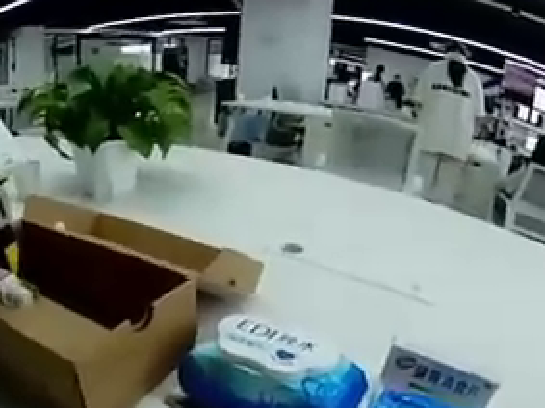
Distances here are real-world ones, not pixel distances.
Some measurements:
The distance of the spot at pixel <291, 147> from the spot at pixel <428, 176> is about 2166mm.
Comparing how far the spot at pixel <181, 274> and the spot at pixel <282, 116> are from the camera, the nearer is the spot at pixel <181, 274>.
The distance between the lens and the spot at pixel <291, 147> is 4834mm.
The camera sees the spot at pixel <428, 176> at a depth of 2925mm.
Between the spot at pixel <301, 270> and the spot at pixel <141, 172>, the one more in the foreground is the spot at pixel <301, 270>.
